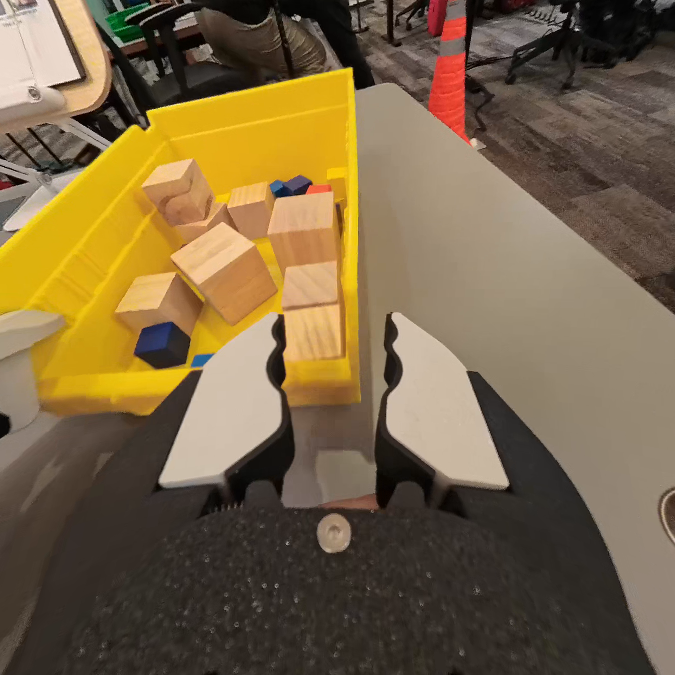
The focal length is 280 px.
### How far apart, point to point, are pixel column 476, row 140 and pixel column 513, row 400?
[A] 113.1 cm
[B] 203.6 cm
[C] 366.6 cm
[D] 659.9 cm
[B]

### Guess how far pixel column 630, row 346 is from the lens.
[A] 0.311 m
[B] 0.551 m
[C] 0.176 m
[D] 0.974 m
[C]

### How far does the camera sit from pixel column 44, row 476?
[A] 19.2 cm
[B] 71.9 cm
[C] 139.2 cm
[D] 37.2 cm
[A]

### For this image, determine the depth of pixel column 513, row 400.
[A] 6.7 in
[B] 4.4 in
[A]

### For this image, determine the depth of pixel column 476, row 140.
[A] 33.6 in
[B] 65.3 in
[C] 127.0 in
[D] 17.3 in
[B]

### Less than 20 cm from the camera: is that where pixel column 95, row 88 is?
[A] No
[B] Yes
[A]

